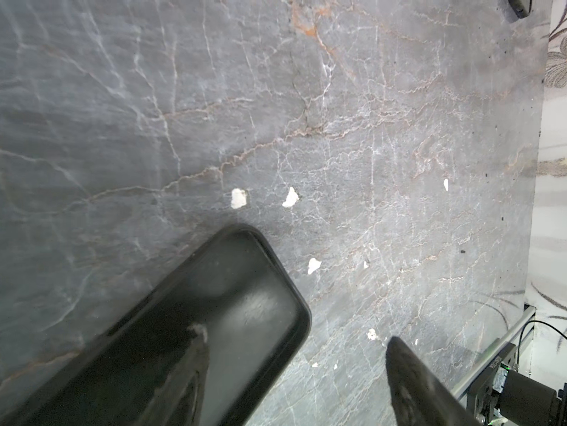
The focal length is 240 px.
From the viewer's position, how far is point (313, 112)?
13.2cm

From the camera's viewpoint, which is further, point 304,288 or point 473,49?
point 473,49

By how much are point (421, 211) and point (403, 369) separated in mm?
163

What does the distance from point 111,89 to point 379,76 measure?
6.09 inches

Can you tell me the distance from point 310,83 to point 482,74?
0.878ft

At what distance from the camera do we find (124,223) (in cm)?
8.9

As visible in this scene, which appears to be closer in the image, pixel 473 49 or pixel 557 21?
pixel 473 49

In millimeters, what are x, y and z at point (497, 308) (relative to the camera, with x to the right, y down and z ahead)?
(342, 143, 359)

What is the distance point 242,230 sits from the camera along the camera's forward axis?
0.11m

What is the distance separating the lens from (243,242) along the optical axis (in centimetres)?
11.1

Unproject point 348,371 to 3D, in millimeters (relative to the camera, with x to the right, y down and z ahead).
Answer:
(46, 103, 165)

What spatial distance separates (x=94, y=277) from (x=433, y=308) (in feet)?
0.89

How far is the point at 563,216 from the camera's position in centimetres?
48.4

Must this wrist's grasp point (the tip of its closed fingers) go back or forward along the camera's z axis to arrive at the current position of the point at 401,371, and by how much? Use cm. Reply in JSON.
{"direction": "back", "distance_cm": 1.8}

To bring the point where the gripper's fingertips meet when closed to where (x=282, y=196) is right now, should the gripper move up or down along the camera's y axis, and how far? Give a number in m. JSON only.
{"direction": "up", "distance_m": 0.058}

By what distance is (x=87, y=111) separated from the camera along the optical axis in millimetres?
82

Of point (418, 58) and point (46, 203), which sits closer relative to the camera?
point (46, 203)

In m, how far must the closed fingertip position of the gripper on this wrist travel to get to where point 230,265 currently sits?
0.04

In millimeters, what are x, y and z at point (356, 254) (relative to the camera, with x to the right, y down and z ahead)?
(51, 27, 161)

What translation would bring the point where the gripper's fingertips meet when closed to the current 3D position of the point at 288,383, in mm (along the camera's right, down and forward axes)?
(-2, 41, 42)

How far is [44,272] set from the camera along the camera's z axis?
7.9 cm

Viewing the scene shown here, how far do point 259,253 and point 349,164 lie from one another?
0.08 meters

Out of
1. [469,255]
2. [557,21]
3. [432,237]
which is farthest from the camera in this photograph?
[557,21]

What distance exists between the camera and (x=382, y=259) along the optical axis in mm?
178

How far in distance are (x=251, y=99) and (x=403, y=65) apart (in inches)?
5.32

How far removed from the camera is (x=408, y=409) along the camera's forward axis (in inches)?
2.99

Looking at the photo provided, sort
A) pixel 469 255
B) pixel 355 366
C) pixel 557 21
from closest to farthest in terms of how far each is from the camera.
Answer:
pixel 355 366
pixel 469 255
pixel 557 21
